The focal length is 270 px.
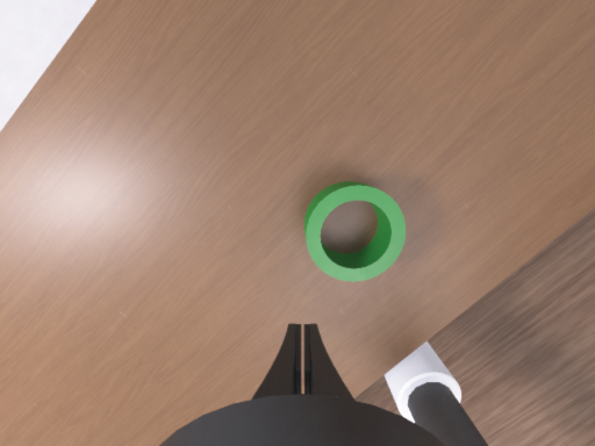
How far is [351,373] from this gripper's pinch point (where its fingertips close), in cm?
34.0

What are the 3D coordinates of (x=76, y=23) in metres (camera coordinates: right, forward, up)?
(-0.658, 0.807, 0.592)

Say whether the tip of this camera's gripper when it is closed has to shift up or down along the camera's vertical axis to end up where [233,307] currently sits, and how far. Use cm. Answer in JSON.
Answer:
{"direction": "down", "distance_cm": 6.7}

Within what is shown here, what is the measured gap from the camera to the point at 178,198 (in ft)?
1.062

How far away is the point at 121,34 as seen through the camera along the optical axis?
28.2 centimetres

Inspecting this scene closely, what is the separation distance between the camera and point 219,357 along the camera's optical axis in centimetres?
37.7

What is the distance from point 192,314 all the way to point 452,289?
0.347 meters

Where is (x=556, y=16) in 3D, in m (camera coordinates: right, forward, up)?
(0.273, 0.286, 0.218)

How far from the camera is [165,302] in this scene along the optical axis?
14.00 inches

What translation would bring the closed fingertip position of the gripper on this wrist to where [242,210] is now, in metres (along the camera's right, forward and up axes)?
(-0.069, 0.226, 0.060)

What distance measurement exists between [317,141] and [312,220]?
0.313 ft

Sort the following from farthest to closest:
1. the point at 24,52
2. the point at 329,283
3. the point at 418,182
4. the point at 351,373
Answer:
the point at 24,52
the point at 351,373
the point at 329,283
the point at 418,182

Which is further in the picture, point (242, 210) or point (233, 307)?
point (233, 307)

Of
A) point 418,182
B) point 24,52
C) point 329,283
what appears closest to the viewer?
point 418,182

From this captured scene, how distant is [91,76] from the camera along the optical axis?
0.954 feet

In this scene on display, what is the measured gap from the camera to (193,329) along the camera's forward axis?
366mm

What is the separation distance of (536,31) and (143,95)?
42.8 cm

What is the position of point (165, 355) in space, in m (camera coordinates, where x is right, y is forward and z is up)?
(-0.182, 0.375, -0.184)

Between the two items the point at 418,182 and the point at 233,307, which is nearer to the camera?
the point at 418,182

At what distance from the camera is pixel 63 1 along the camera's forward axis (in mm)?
793

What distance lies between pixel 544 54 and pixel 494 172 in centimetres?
13.1

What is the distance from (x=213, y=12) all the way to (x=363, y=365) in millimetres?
468

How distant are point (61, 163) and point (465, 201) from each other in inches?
18.85

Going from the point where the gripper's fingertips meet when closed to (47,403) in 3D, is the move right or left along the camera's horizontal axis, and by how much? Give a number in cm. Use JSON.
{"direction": "left", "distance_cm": 36.2}

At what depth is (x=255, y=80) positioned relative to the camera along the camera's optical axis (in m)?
0.295

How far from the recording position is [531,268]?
26.76 inches

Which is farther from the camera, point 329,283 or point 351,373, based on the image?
point 351,373
